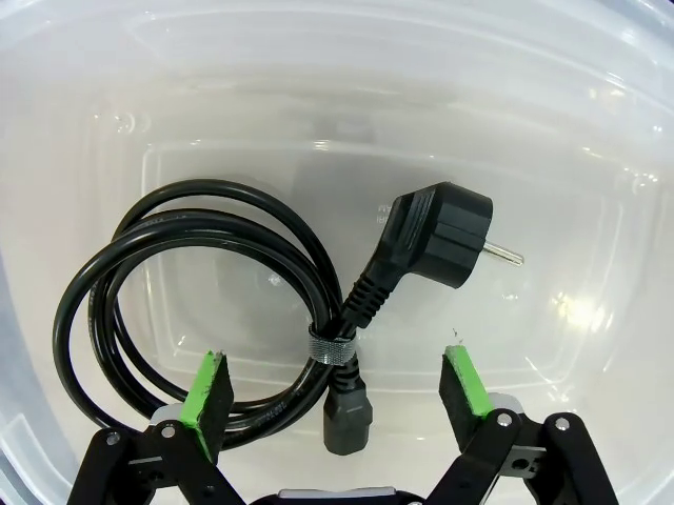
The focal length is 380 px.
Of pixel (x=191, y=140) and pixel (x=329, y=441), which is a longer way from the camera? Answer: Pixel (x=329, y=441), by depth.
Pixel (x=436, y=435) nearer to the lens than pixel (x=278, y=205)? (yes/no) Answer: No
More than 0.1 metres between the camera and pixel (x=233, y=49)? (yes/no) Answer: Yes
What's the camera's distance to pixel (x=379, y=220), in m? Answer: 0.163 metres from the camera.
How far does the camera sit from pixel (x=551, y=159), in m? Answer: Maybe 0.152 metres.
